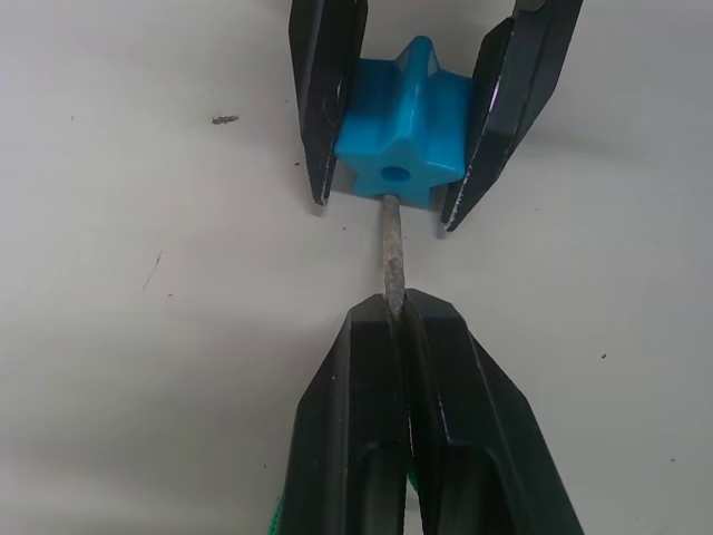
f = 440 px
How much farther from the camera is pixel (x=201, y=114) than the blue flower-shaped block @ (x=398, y=125)? 3 centimetres
camera to pixel (x=279, y=323) distance pls 11 centimetres
Is it more than 4.6 centimetres from the camera to pixel (x=519, y=398)? Yes
Guess how far pixel (x=518, y=430) is from the lens. 6 centimetres
Is the camera closer to pixel (x=312, y=217) than to pixel (x=375, y=389)? No
Depth estimate for pixel (x=375, y=397), please. 6 centimetres
